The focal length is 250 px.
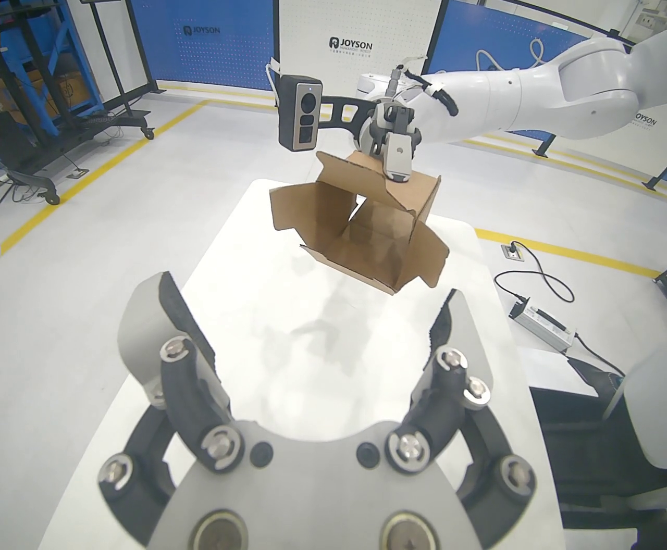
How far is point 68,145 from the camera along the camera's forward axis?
162.1 cm

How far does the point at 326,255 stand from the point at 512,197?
2425 millimetres

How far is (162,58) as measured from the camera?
8.386ft

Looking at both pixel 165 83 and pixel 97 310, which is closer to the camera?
pixel 97 310

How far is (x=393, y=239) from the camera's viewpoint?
0.857 feet

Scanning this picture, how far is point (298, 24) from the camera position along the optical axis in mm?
2175

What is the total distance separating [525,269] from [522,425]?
1462mm

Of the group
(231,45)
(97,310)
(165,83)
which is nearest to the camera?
(97,310)

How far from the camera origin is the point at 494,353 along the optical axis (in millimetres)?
417

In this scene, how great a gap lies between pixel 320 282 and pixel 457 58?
2.98 m

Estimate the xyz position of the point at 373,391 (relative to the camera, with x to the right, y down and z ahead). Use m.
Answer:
(0.078, 0.160, 0.355)

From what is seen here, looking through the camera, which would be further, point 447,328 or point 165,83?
point 165,83

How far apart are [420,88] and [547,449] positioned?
33.81 inches

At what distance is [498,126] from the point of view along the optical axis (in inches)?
13.41

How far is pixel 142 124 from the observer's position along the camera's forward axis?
1951 millimetres

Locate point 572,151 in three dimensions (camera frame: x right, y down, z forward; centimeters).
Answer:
(288.8, -145.6, 259.9)

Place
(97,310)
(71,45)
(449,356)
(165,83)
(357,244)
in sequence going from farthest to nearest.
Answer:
1. (165,83)
2. (71,45)
3. (97,310)
4. (357,244)
5. (449,356)

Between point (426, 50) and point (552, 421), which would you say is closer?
point (552, 421)

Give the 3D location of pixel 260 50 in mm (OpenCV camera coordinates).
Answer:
(-588, -2310, 2386)

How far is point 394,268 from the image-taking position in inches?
9.17

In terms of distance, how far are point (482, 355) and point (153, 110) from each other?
342.9 cm

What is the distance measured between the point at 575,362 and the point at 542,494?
64.2 centimetres

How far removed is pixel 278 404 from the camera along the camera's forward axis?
0.33m
